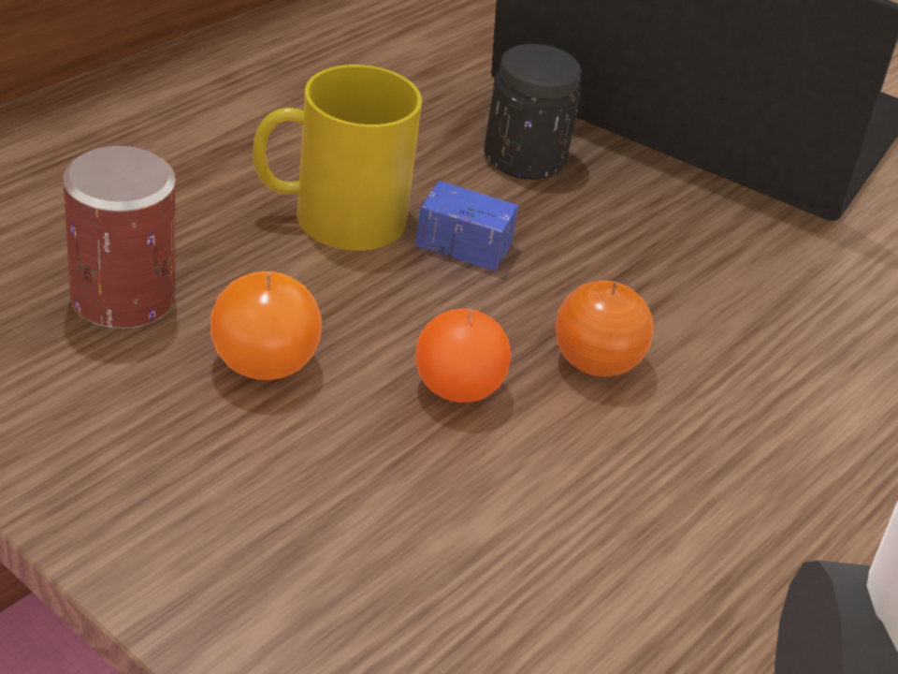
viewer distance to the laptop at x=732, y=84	1204 millimeters
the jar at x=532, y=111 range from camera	1187 millimeters
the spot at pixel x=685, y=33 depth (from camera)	1196 millimeters
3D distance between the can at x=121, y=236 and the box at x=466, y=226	273 millimeters
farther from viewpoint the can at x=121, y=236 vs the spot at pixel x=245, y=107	The spot at pixel x=245, y=107
